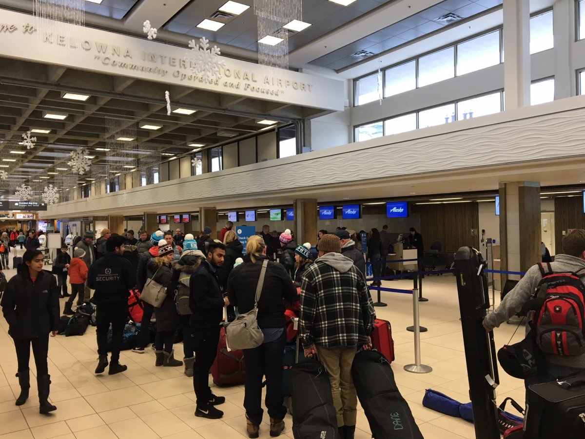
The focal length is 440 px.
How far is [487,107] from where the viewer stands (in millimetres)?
12961

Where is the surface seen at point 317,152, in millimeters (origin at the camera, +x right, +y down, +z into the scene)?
(697, -1860, 12109)

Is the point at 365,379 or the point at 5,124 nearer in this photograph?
the point at 365,379

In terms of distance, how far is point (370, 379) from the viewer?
10.1 ft

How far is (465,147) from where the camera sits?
834 cm

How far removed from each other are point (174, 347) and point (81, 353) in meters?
1.36

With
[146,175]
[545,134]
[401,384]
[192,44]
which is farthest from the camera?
[146,175]

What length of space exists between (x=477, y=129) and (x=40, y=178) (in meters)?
32.6

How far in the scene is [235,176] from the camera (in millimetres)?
15922

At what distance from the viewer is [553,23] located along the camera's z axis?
1135 centimetres

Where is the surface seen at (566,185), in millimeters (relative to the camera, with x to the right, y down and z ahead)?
(7029, -868, 11188)

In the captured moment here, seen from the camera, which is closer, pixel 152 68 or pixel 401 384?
pixel 401 384

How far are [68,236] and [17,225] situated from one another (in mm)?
47940

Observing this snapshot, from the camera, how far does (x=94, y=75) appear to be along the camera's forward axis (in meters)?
11.2

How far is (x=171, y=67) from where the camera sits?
981 centimetres

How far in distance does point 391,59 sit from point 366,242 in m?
6.72

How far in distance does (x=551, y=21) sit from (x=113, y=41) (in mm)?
10920

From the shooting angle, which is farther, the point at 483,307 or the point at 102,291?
the point at 102,291

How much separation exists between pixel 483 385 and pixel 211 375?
3268 mm

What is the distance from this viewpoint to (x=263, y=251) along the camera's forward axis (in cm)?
385

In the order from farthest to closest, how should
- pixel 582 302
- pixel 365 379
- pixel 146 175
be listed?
pixel 146 175 > pixel 365 379 > pixel 582 302

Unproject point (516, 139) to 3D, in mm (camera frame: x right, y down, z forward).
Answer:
(3843, -1365, 7473)

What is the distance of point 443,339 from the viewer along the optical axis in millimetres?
7012
